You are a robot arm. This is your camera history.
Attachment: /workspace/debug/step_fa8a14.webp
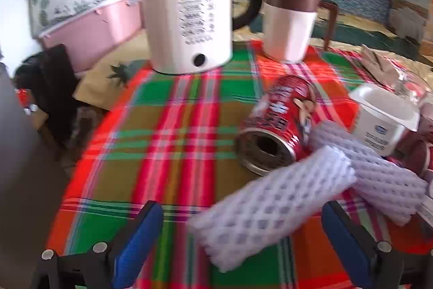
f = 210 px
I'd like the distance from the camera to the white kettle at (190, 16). ~23.6cm.
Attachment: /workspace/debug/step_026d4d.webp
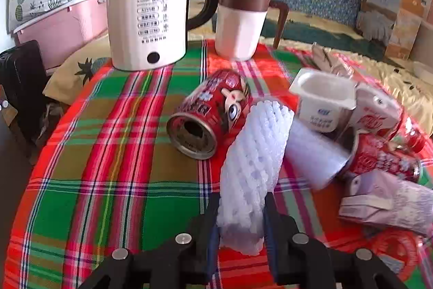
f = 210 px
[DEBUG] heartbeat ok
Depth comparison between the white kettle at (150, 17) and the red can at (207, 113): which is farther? The white kettle.
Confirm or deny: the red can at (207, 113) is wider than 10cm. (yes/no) No.
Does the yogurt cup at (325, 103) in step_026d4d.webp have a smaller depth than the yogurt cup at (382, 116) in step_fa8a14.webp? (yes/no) No.
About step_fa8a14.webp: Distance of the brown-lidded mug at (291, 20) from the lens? ~26.8cm.
